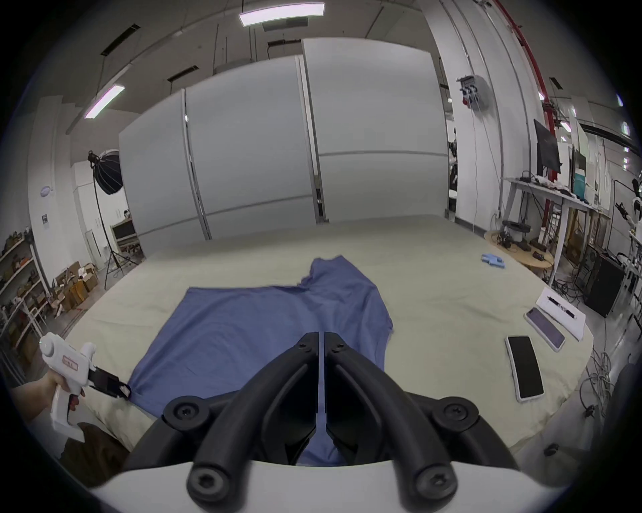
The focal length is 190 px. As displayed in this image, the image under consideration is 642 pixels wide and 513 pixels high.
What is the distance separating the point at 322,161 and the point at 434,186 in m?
1.007

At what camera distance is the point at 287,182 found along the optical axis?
4.516 ft

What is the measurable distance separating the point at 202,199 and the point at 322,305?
1.484m

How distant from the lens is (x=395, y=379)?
10.76 inches

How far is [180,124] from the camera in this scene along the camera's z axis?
1049mm

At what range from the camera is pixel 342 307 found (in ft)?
1.517

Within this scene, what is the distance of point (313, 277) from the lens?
0.588m

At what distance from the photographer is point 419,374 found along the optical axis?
10.61 inches

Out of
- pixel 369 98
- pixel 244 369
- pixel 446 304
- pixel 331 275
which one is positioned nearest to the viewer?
pixel 244 369

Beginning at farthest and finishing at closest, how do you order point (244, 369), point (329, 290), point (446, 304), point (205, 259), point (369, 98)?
1. point (369, 98)
2. point (205, 259)
3. point (329, 290)
4. point (446, 304)
5. point (244, 369)

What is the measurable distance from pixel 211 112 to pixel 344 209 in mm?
1388

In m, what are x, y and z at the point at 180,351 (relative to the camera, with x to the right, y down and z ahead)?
(-0.353, 0.236, 0.353)

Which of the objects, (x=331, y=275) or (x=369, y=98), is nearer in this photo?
(x=331, y=275)

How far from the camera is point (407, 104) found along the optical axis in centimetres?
111.7

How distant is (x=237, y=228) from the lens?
4.948ft

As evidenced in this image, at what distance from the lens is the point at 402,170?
1.360 m

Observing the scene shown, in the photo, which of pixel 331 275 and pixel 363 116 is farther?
pixel 363 116

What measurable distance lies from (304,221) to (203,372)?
1.329 meters

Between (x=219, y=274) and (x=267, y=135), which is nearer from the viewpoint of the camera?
(x=219, y=274)

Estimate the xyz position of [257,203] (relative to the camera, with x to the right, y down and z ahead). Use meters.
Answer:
(-0.502, -0.430, 1.431)

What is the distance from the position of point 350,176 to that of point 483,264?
1120 mm

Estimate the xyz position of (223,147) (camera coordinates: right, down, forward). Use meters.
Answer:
(-0.765, -0.863, 1.211)

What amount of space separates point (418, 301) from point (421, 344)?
0.451ft
